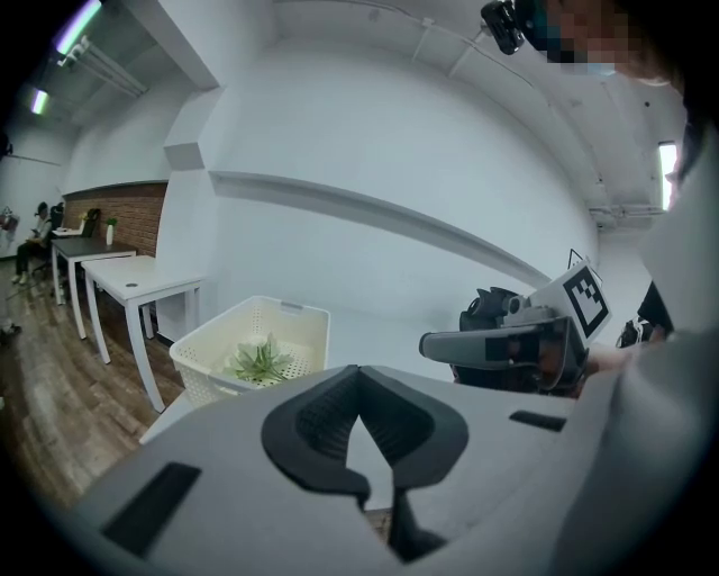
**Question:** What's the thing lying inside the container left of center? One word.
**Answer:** Plant

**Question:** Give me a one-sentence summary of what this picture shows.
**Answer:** A fisheye view over a gripper with dark jaws in a white-walled room, with a cream basket holding a leafy green plant, a second handheld device on the right, and tables in the background.

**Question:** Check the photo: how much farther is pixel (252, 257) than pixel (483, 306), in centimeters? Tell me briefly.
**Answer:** About 23 centimetres further away.

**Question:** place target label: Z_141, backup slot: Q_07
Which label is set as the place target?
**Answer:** The place target label is Z_141.

